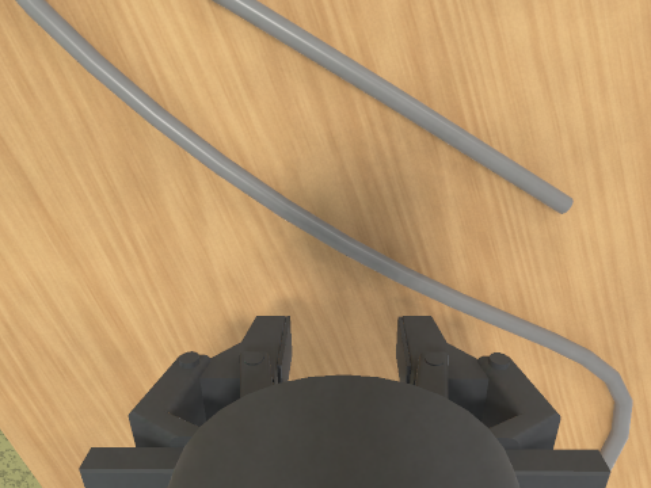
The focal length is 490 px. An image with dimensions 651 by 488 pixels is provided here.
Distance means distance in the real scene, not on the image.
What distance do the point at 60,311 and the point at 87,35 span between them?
9.3 centimetres

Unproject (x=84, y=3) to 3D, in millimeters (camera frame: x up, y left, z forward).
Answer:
(70, 70, 147)

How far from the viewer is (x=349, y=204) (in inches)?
6.57

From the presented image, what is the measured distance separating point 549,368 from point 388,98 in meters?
0.121

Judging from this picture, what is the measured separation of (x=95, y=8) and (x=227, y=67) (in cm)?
4.0

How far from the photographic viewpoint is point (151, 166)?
162 mm

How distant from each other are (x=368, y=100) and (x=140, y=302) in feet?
0.345

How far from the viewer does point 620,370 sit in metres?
0.190

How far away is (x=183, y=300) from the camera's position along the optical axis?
177 mm

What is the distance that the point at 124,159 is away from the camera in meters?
0.161

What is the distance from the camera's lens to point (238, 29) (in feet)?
0.490

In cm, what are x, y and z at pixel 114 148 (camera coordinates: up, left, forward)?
(3.1, 6.7, 16.0)

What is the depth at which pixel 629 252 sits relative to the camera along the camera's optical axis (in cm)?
17.5

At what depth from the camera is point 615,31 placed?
15.1cm

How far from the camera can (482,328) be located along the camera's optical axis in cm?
18.3

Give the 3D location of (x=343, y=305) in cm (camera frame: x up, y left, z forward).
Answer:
(-2.2, -0.7, 17.9)
